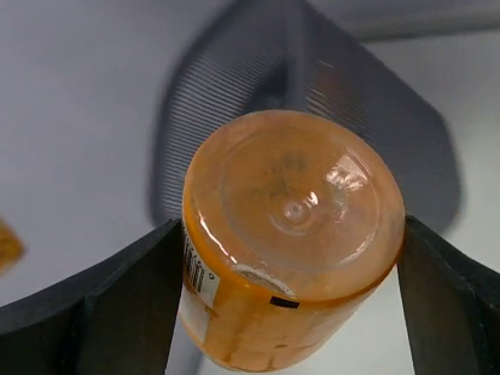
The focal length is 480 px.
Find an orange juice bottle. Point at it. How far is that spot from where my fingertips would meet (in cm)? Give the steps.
Where the fingertips would meet: pixel (292, 227), depth ≈ 14.9 cm
Orange juice bottle: pixel (295, 215), depth ≈ 12.1 cm
Forward = object depth − fingertip depth = 12.1 − 14.9 = -2.8 cm
Right of the fingertips ≈ 0.2 cm
Down from the fingertips ≈ -0.6 cm
Distance = √(forward² + right² + down²) = √((-2.8)² + 0.2² + (-0.6)²) = 2.9 cm
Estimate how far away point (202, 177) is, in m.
0.117
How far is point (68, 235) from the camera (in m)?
0.721
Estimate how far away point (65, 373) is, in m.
0.073
